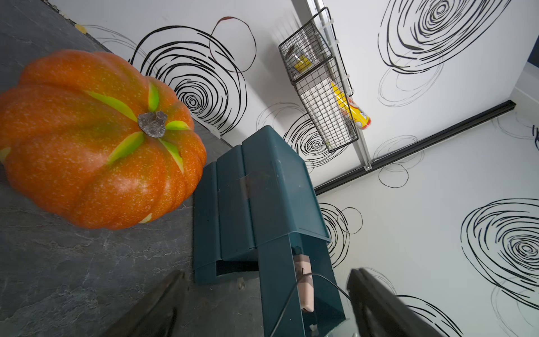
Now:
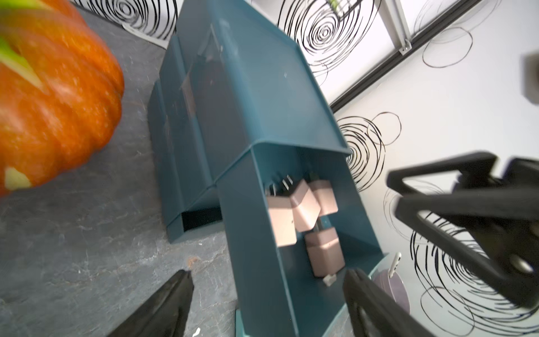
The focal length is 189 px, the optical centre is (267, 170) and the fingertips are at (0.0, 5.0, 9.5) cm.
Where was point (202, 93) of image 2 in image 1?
[258, 191]
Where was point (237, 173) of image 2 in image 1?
[276, 245]
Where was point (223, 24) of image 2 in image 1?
[278, 162]
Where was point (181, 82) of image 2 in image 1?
[240, 176]
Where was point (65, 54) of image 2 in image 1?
[194, 156]
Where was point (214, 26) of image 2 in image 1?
[274, 161]
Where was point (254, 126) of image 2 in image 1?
[292, 223]
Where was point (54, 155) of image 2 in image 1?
[168, 209]
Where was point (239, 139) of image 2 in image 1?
[281, 227]
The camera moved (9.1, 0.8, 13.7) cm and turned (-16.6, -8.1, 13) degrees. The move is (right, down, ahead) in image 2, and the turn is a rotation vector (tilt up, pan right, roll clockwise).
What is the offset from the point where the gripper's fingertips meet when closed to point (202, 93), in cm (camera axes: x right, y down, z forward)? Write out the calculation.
Same point in image 1: (258, 191)
Lens distortion: small
Without the rotation = (258, 191) rotated by (16.6, 8.1, -13) degrees = (284, 135)
Parallax in x = 284 - 202 = 82 px
Pixels from centre = 284 - 267 = 17 px
Depth = (focal length * move right - pixels from centre * move ahead) / parallax = (189 * 9.1 - 17 * 13.7) / 82 = (1719.9 - 232.9) / 82 = 1487 / 82 = 18.1 cm
Right of the camera: about -6.2 cm
Down from the camera: about -7.0 cm
Offset = (right, down, depth) - fingertips = (-6.2, -7.0, 18.1) - (0.0, 5.0, 9.5) = (-6.2, -12.0, 8.6) cm
Between the fingers? no
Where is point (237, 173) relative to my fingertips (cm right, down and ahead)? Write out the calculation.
Same point in image 1: (276, 245)
Lens distortion: small
Without the rotation = (276, 245) rotated by (16.6, 8.1, -13) degrees = (312, 181)
Parallax in x = 312 - 237 = 75 px
Pixels from centre = 312 - 267 = 45 px
Depth = (focal length * move right - pixels from centre * move ahead) / parallax = (189 * 9.1 - 45 * 13.7) / 75 = (1719.9 - 616.5) / 75 = 1103.4 / 75 = 14.7 cm
Right of the camera = (x - centre x) * depth / focal length = (237 - 267) * 14.7 / 189 = -2.3 cm
Down from the camera = (y - centre y) * depth / focal length = (173 - 170) * 14.7 / 189 = 0.2 cm
Offset = (right, down, depth) - fingertips = (-2.3, 0.2, 14.7) - (0.0, 5.0, 9.5) = (-2.3, -4.8, 5.2) cm
Between the fingers? no
